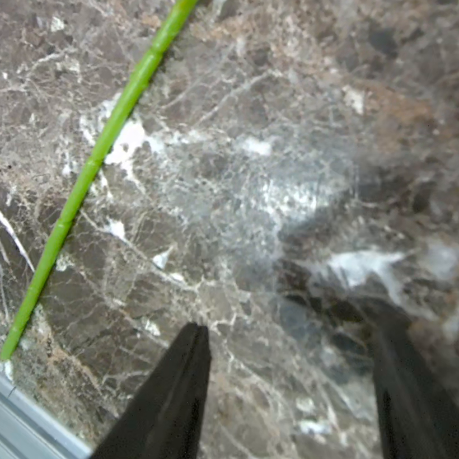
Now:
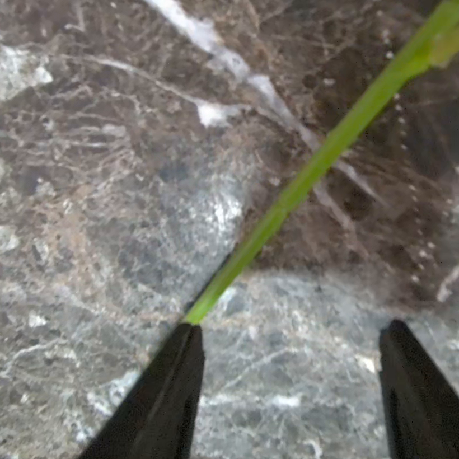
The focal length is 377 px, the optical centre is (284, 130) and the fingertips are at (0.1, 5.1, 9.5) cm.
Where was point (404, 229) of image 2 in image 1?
out of view
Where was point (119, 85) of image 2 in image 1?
out of view
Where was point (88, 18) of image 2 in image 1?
out of view
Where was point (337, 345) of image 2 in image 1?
[326, 69]
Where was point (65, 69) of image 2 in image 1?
out of view
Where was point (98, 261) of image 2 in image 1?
out of view
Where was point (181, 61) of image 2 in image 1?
out of view
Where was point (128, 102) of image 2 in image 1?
out of view
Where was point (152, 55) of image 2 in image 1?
out of view
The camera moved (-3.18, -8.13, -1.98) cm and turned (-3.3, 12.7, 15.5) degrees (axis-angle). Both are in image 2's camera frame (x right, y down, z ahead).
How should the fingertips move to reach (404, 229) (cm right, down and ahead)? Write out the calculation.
Same point in image 1: out of view, so can't triangulate
Estimated depth ~ 10.0 cm
Right of the camera = (x - centre x) * depth / focal length = (404 - 284) * 10.0 / 377 = 3.2 cm
Down from the camera = (y - centre y) * depth / focal length = (229 - 130) * 10.0 / 377 = 2.6 cm
From the fingertips = (right, down, depth) - fingertips = (3.2, 2.6, 10.0) - (0.1, 5.1, 9.5) = (3.1, -2.5, 0.5) cm
Between the fingers? no
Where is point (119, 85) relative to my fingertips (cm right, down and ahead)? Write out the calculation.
Same point in image 1: out of view, so can't triangulate
Estimated depth ~ 10.3 cm
Right of the camera = (x - centre x) * depth / focal length = (119 - 284) * 10.3 / 377 = -4.5 cm
Down from the camera = (y - centre y) * depth / focal length = (85 - 130) * 10.3 / 377 = -1.2 cm
From the fingertips = (right, down, depth) - fingertips = (-4.5, -1.2, 10.3) - (0.1, 5.1, 9.5) = (-4.6, -6.3, 0.8) cm
Between the fingers? no
